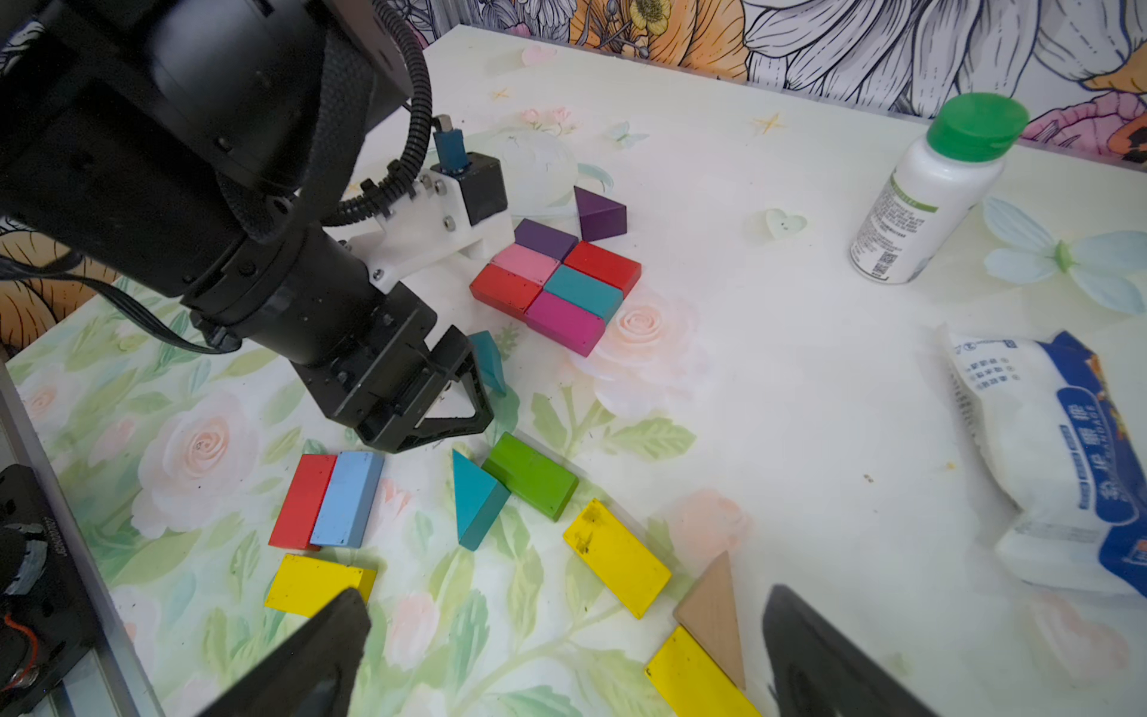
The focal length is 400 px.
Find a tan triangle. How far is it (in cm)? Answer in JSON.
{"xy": [707, 610], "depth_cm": 20.1}
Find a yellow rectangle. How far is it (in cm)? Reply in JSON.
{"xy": [599, 539], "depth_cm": 23.6}
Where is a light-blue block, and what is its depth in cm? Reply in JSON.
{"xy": [348, 499], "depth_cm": 26.9}
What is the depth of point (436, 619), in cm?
24.3
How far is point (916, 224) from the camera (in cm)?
26.0
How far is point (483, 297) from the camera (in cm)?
34.8
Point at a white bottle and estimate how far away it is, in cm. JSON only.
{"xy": [950, 168], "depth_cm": 23.4}
